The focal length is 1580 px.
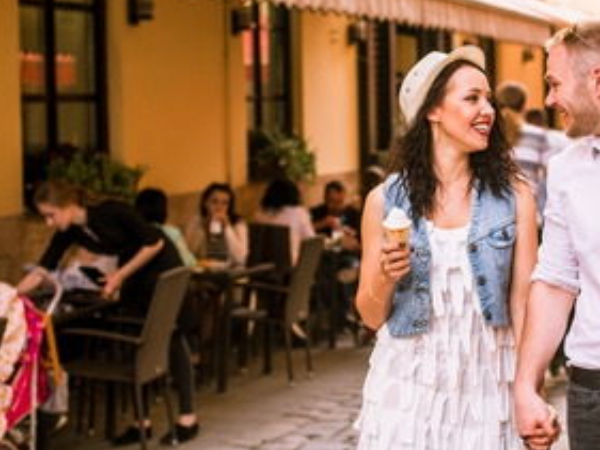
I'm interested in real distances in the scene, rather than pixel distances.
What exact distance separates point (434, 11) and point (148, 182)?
2.54 metres

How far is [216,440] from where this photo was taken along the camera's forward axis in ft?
27.7

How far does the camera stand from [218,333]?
10.3 meters

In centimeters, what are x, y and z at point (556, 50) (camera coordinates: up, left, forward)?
(43, -62, 381)

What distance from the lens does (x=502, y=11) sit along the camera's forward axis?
1180cm

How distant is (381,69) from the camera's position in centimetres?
1727

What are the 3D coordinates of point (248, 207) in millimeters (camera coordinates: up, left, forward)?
(141, 417, 13214)

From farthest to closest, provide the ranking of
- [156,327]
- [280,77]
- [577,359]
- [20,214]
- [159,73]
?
[280,77], [159,73], [20,214], [156,327], [577,359]

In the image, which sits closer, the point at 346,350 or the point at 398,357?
the point at 398,357

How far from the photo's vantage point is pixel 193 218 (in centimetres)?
1116

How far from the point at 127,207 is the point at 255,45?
5399 millimetres

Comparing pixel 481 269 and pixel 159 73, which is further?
pixel 159 73

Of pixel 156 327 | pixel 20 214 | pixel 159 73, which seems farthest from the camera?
pixel 159 73

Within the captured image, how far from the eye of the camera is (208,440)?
8.45m

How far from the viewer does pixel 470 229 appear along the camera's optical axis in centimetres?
402

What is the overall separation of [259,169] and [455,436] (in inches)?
375

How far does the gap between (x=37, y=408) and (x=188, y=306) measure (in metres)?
2.06

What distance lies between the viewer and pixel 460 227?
405cm

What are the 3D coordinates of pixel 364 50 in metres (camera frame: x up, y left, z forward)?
(1.83, -0.67, 16.54)

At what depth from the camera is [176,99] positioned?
11899mm

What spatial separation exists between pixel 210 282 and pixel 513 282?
19.1 ft

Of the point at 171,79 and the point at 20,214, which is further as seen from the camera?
the point at 171,79

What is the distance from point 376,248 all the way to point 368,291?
162 millimetres
